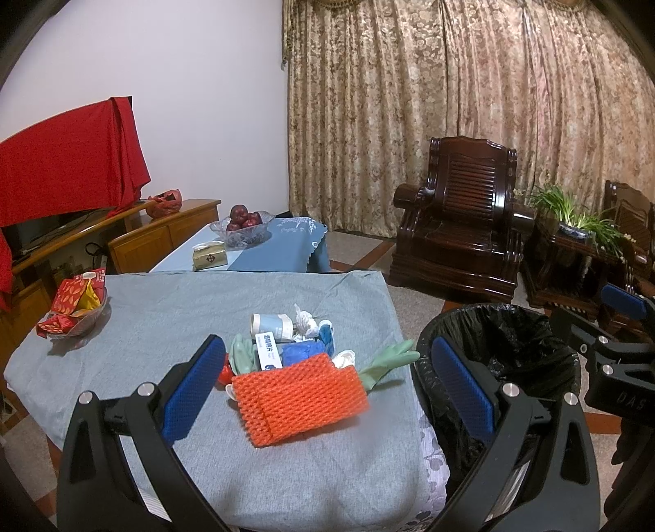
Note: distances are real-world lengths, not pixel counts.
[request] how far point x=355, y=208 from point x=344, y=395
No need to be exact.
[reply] 2.3 m
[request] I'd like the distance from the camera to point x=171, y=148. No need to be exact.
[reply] 1.4 m
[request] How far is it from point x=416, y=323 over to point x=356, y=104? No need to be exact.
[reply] 2.0 m
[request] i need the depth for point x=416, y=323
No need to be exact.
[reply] 1.2 m
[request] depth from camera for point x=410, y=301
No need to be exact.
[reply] 1.4 m
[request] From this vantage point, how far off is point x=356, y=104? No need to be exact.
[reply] 2.0 m
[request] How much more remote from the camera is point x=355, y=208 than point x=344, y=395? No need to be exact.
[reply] 2.2 m
